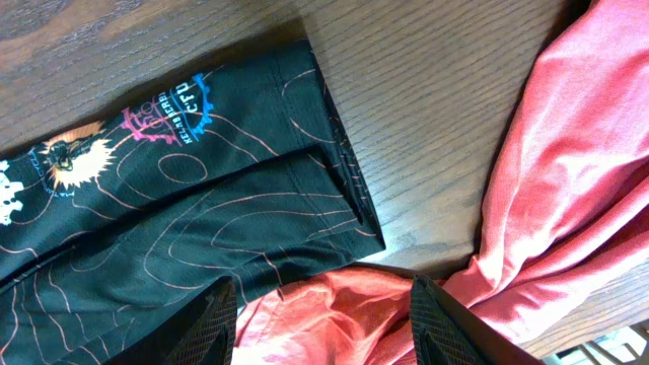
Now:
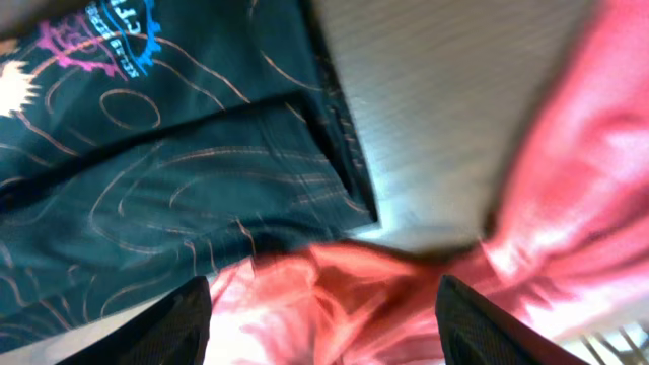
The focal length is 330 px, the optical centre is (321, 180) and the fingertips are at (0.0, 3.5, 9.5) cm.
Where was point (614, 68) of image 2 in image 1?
[551, 107]
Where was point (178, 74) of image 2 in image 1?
[224, 139]
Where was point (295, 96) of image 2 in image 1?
[315, 148]
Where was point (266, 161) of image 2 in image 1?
[293, 200]
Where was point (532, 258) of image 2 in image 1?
[513, 263]
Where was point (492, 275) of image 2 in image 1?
[483, 283]
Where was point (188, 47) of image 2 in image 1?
[233, 118]
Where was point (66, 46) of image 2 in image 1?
[141, 125]
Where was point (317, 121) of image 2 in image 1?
[332, 165]
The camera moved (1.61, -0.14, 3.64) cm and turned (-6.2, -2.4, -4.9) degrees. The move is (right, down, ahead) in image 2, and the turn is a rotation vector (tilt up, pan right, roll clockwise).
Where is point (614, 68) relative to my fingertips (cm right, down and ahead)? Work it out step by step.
Match in image 1: (551, 107)
Lens distortion: small
Without the rotation = (551, 107) rotated by (6.2, 2.4, 4.9) degrees = (586, 88)
Disparity in x = 586 - 614 = -28 px
Pixels from centre = 586 - 321 = 265 px
Depth = (focal length * move right - pixels from centre * move ahead) / disparity = (330 * 1.61 - 265 * 3.64) / (-28) = (531.3 - 964.6) / (-28) = -433.3 / (-28) = 15.5 cm
Right of the camera ≈ 13.9 cm
Down from the camera ≈ -5.4 cm
Offset = (right, down, depth) - fingertips = (13.9, -5.4, 15.5) - (0.0, 3.5, 9.5) = (13.9, -8.9, 6.0) cm
Between the fingers? no
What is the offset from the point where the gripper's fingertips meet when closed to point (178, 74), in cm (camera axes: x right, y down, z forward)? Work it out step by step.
Match in image 1: (224, 139)
Lens distortion: small
Without the rotation = (224, 139) rotated by (6.2, 2.4, 4.9) degrees = (242, 95)
Disparity in x = 242 - 178 = 64 px
Pixels from centre = 242 - 321 = -79 px
Depth = (focal length * move right - pixels from centre * move ahead) / disparity = (330 * 1.61 - (-79) * 3.64) / 64 = (531.3 - (-287.56)) / 64 = 818.86 / 64 = 12.8 cm
Right of the camera = (x - centre x) * depth / focal length = (178 - 321) * 12.8 / 330 = -5.5 cm
Down from the camera = (y - centre y) * depth / focal length = (74 - 180) * 12.8 / 330 = -4.1 cm
Offset = (right, down, depth) - fingertips = (-5.5, -4.1, 12.8) - (0.0, 3.5, 9.5) = (-5.5, -7.6, 3.3) cm
Between the fingers? no
